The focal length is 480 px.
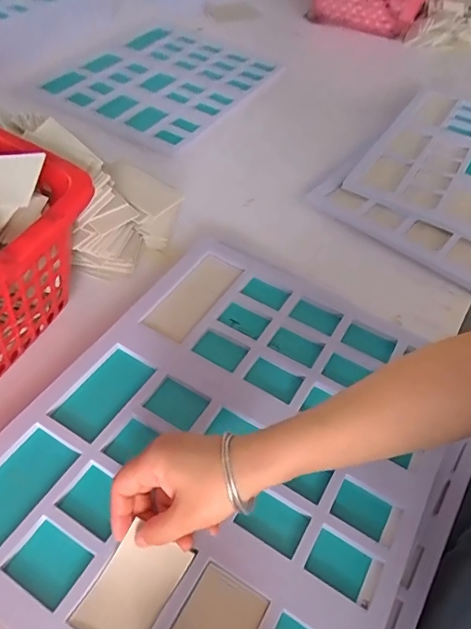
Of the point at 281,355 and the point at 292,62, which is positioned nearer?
the point at 281,355

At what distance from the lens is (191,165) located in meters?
0.804

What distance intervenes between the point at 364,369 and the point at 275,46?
40.77 inches

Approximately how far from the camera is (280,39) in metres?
1.216

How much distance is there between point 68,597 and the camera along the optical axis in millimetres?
356

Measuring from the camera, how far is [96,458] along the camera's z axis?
0.425m

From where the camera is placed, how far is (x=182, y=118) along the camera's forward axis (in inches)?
33.65

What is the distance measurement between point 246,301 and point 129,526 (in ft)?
0.900

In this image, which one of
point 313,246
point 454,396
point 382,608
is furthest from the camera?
point 313,246

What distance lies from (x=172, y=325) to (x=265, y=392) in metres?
0.137

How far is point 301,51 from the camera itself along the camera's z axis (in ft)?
4.029

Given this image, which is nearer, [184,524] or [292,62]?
[184,524]

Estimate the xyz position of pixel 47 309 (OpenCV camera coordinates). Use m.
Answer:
(-0.208, -0.006, 0.533)

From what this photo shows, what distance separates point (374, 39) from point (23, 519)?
120.3cm

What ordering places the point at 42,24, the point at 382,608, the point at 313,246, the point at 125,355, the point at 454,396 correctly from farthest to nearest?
the point at 42,24, the point at 313,246, the point at 125,355, the point at 382,608, the point at 454,396

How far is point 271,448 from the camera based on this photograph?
0.341m

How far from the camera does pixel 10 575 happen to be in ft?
1.206

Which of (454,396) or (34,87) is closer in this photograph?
(454,396)

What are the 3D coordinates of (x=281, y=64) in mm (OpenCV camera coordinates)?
(120, -651, 1257)

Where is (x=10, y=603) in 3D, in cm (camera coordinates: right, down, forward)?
(-16.2, 20.9, 34.9)

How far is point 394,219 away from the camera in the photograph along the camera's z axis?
70.4 centimetres

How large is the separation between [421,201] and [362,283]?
0.157m

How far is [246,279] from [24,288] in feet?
0.828
